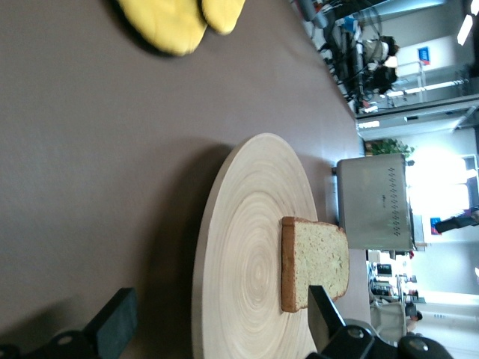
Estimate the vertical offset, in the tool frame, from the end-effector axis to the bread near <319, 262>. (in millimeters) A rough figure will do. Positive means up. -68
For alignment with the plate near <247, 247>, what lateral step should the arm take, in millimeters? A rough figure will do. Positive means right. 16
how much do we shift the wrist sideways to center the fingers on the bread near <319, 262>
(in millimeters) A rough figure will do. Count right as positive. 116
